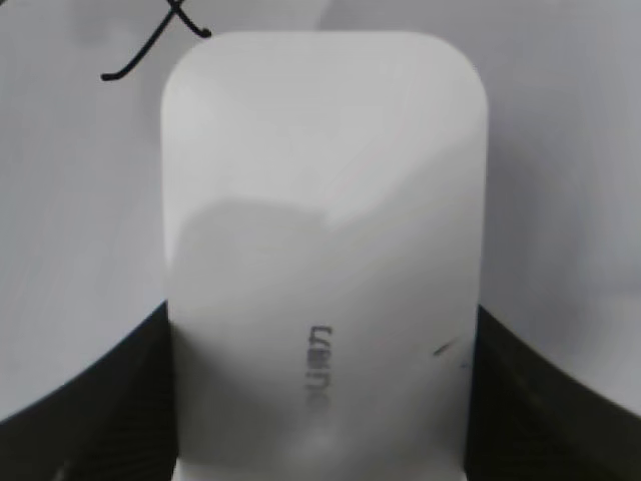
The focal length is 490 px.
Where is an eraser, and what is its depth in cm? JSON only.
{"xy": [321, 230], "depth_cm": 9.2}
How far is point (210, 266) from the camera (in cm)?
9.5
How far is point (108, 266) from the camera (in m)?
0.168
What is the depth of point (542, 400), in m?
0.075
